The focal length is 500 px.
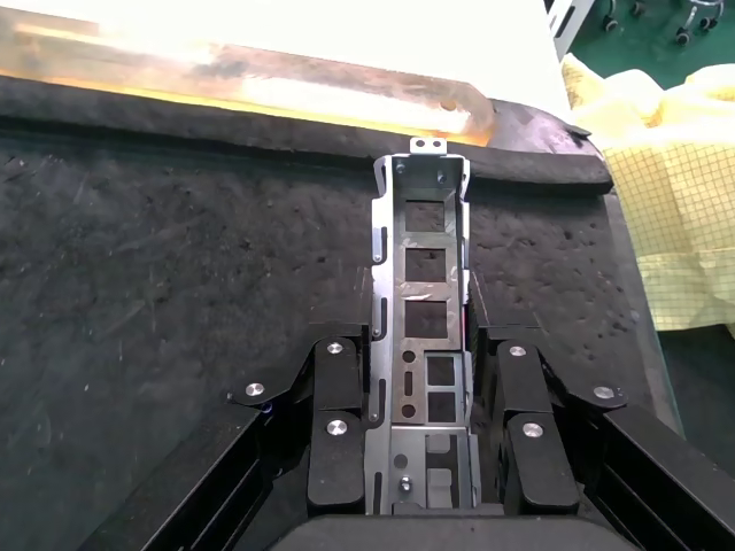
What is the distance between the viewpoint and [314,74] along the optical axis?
262 mm

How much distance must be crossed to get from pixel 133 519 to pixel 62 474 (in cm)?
10.4

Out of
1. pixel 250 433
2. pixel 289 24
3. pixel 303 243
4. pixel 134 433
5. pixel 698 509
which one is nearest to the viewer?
pixel 698 509

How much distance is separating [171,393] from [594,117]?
0.35m

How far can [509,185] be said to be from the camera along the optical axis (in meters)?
0.24

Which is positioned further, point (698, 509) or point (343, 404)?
point (343, 404)

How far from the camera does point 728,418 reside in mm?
311

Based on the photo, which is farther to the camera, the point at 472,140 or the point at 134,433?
the point at 472,140

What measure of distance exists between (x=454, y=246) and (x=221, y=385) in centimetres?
9.4

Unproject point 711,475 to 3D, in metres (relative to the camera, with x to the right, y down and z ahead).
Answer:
(0.057, 0.033, 0.078)

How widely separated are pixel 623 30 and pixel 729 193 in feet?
6.80

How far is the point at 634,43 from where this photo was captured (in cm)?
193.9

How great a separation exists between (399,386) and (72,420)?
108 mm

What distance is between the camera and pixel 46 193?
0.20 metres

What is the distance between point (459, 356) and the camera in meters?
0.14

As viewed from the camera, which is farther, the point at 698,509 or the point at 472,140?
the point at 472,140

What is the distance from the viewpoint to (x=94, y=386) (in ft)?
0.56

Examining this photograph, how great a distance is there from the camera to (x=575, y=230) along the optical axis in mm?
244

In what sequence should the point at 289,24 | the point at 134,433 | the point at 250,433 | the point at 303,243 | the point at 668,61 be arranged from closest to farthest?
the point at 250,433 < the point at 134,433 < the point at 303,243 < the point at 289,24 < the point at 668,61

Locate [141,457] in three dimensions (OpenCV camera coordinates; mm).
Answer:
(-72, 58, 163)

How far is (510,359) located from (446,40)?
29.4 centimetres

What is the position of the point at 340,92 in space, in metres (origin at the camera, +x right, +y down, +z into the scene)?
(-0.013, -0.094, 0.259)

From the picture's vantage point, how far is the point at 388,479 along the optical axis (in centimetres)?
12.5
